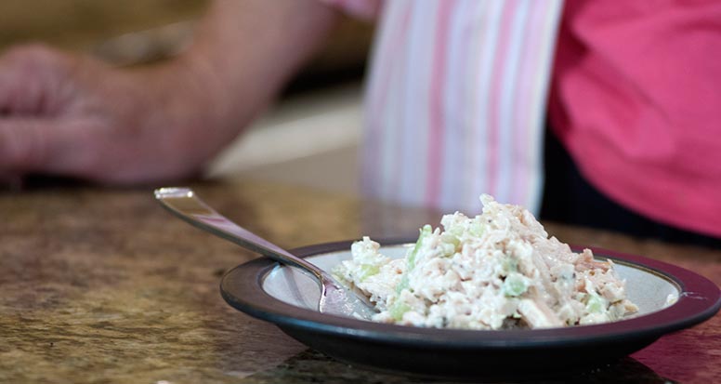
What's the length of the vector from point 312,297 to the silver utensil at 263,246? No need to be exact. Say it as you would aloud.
Four centimetres
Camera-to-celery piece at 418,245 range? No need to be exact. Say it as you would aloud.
Sixty-six centimetres
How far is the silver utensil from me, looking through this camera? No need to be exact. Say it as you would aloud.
Seventy-one centimetres
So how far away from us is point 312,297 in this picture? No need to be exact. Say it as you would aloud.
Sixty-nine centimetres
